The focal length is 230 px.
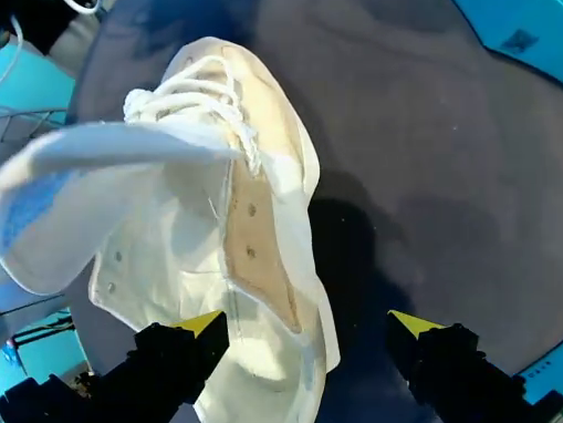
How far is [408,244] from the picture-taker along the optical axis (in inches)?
6.28

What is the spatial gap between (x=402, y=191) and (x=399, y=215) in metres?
0.019

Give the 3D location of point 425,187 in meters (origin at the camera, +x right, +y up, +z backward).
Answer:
(0.112, 0.021, -0.159)

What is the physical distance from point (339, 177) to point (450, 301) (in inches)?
5.66

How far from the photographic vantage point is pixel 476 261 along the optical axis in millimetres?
146

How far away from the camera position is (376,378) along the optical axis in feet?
0.518

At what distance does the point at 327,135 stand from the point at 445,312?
0.591ft

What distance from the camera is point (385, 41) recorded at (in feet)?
0.549

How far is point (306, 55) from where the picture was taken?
0.593 feet

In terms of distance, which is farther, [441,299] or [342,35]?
[342,35]

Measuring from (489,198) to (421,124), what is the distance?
91 millimetres

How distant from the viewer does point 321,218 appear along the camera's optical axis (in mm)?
173

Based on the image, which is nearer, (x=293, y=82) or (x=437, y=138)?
(x=437, y=138)

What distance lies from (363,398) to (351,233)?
0.163 metres

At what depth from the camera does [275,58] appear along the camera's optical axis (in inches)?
7.32

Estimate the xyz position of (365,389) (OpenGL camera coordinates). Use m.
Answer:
(0.074, -0.164, -0.159)

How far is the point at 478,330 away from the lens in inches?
5.49

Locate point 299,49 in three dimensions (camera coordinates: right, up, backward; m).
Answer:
(0.012, 0.154, -0.182)

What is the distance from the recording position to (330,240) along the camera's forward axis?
6.76 inches

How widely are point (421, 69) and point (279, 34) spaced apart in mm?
143
